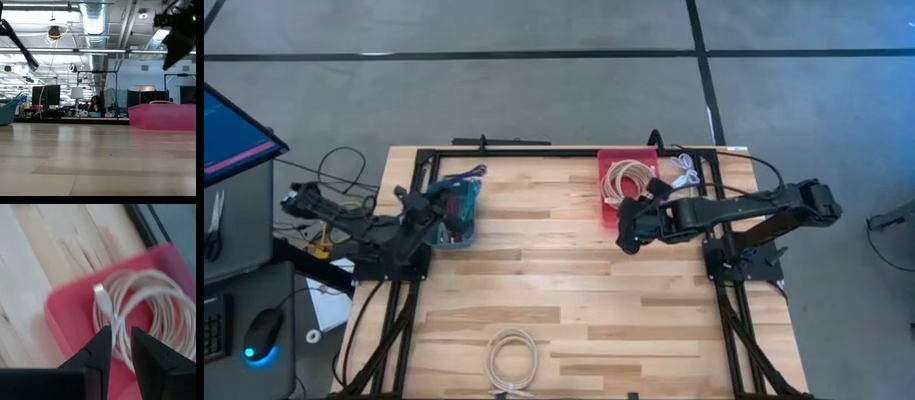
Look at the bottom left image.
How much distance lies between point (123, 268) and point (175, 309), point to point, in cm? Looks like 11.1 cm.
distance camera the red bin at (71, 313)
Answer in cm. I'd estimate 26.3 cm.
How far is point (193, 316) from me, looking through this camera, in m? Around 0.245 m.
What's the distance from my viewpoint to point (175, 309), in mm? 290 mm or so.
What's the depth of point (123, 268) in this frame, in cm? Looks like 27.3 cm.
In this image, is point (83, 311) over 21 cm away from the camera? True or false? True
